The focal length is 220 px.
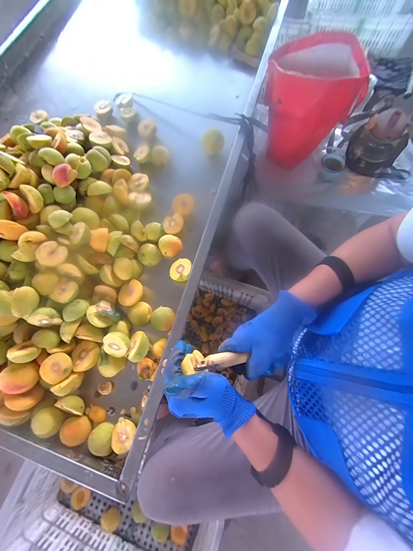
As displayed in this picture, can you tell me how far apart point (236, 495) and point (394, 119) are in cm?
99.3

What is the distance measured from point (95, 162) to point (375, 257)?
686 mm

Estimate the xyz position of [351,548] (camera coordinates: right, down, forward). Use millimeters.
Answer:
(152, 285, 229)

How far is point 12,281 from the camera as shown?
498mm

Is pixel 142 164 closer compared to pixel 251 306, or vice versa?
pixel 142 164

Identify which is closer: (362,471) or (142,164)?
(362,471)

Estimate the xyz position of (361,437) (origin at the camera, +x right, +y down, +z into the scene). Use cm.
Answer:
(16.3, 16.9, 22.9)

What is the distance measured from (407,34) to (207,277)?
1477mm

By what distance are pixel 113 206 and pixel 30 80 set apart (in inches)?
29.24

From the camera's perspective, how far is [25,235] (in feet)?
1.595

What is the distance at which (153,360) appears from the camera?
49.3 cm

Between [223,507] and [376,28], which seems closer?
[223,507]

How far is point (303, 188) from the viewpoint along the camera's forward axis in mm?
769

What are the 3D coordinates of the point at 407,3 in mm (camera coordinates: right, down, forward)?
(906, -1228, 989)

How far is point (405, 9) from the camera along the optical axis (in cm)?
99.6

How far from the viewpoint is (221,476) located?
37.5cm

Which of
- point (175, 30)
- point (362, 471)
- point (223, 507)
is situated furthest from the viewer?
point (175, 30)

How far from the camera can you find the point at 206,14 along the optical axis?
30.87 inches

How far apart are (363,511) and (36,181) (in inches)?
33.55

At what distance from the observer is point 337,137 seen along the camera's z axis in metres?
0.820

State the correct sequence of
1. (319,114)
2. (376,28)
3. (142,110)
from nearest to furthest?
(319,114) < (142,110) < (376,28)

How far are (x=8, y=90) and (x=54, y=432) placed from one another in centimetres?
117.3

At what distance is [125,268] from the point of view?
53.4cm
